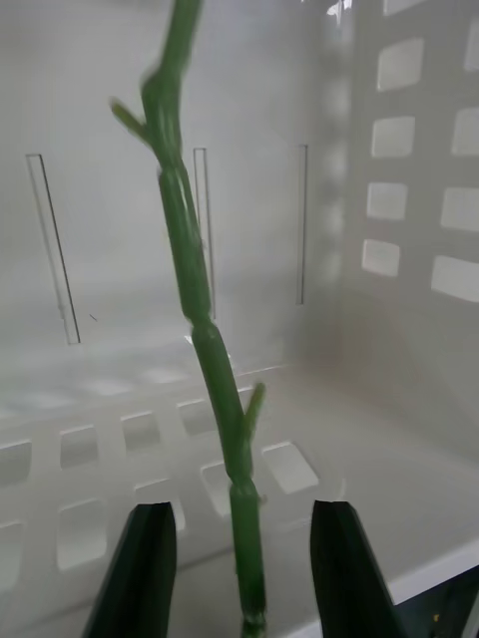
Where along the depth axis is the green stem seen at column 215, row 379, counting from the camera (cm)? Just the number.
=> 18.6
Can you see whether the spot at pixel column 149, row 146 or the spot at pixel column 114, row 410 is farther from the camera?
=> spot at pixel column 114, row 410
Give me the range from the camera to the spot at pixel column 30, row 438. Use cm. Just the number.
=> 15.7
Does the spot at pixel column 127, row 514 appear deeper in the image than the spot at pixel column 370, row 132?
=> No.
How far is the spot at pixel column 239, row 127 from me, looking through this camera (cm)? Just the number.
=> 15.9
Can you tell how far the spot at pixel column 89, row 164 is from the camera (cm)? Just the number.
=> 14.4
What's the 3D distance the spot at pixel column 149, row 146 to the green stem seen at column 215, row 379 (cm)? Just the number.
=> 10.4
